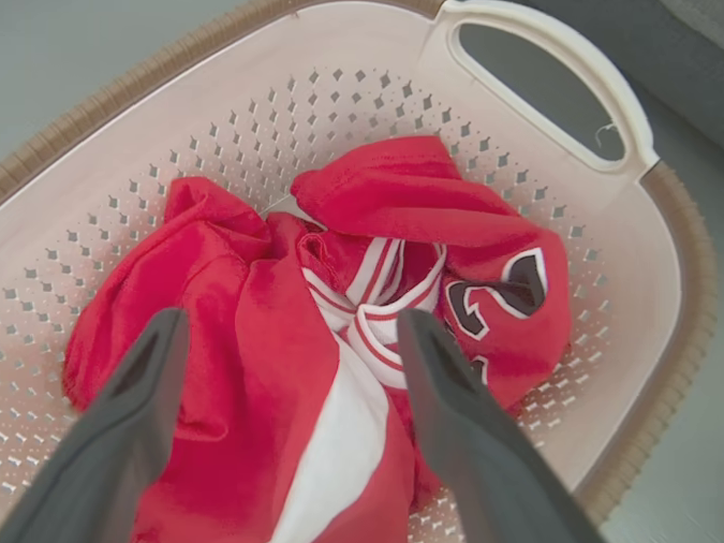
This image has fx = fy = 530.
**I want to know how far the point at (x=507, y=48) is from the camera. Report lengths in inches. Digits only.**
17.0

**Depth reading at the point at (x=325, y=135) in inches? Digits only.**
11.7

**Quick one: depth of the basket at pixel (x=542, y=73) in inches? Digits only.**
16.8

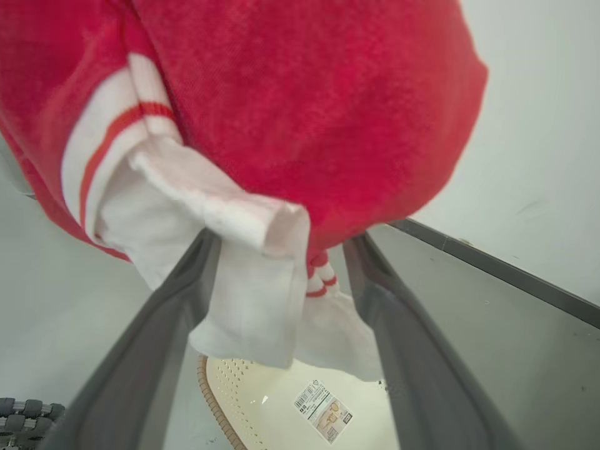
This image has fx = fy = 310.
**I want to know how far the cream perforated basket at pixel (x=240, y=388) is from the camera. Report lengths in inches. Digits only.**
18.3

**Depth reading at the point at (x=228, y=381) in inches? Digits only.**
17.6

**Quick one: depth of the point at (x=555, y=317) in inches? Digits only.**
23.4

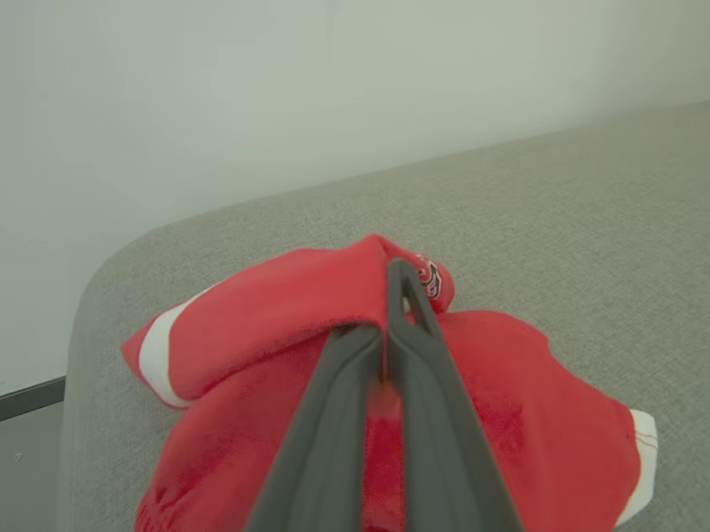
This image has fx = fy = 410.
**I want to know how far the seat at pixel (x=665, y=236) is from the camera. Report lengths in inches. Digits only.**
11.0

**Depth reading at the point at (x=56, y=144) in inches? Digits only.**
16.2

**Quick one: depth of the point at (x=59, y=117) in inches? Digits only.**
15.6

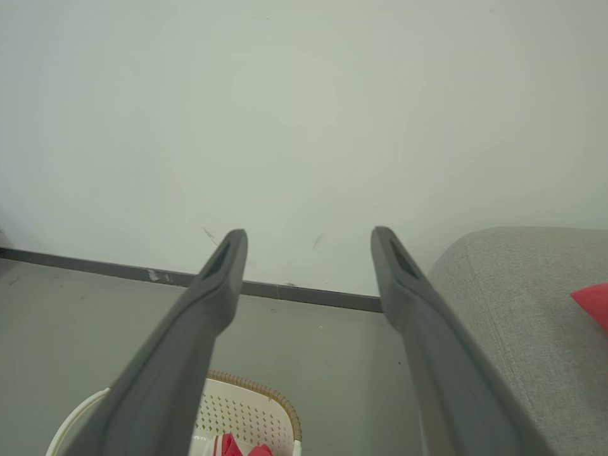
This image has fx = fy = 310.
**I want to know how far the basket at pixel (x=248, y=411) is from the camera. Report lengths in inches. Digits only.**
18.4

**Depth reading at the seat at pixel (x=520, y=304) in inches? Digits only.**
12.1

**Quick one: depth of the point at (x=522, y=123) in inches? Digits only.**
18.3

